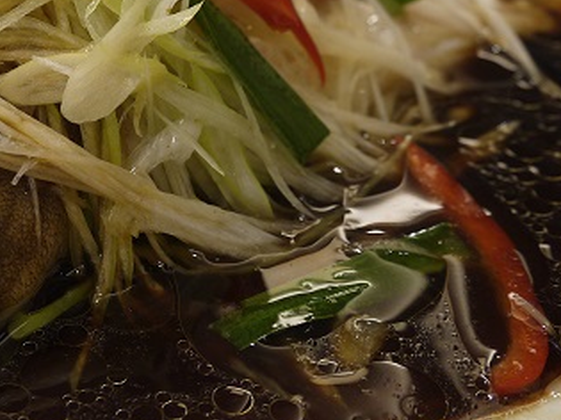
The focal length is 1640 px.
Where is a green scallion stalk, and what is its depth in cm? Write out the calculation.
Location: (344, 287)
Edge pixels: (221, 335), (463, 242)
Apparent span = sqrt((463 - 221)^2 + (335 - 242)^2) = 259 px
Physical span ≈ 4.8 cm
Distance = focal length * physical span / apparent span = 1640 * 4.8 / 259 = 30.4 cm
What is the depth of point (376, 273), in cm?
30.6
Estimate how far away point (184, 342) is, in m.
0.297
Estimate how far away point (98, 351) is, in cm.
29.7
